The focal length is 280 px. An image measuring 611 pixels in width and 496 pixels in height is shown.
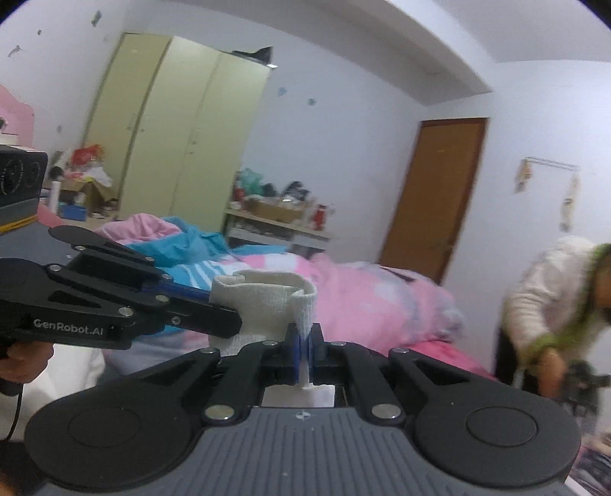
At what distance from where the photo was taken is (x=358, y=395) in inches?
2.46

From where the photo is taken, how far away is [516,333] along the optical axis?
674 mm

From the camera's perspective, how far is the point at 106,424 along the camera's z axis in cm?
4.4

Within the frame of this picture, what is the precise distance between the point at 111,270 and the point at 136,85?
1.690m

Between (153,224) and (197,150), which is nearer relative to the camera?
(153,224)

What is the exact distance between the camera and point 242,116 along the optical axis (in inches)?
57.80

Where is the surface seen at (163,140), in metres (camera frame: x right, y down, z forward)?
(-0.777, -0.684, 1.344)

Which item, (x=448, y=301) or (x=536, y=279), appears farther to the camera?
(x=448, y=301)

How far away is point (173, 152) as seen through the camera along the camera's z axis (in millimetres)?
1391

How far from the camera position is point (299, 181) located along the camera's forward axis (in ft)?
6.965

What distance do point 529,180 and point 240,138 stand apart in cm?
190.1

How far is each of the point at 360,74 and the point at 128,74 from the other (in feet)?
5.853

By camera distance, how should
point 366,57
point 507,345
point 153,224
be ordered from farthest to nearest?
point 366,57
point 507,345
point 153,224

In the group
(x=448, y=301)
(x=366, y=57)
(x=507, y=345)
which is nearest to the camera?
(x=507, y=345)

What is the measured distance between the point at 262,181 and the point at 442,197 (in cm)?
146.5

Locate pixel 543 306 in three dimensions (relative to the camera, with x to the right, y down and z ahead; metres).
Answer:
(0.739, 0.133, 0.644)

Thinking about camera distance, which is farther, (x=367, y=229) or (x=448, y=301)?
(x=367, y=229)

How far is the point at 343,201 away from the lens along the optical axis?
232.1 centimetres

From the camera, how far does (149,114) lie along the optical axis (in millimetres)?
1259

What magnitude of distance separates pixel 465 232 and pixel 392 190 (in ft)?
2.687

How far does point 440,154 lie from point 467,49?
102.2 cm

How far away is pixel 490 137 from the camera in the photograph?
69.23 inches

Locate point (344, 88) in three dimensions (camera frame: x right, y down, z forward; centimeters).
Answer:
(33.1, -141.7, 199.4)
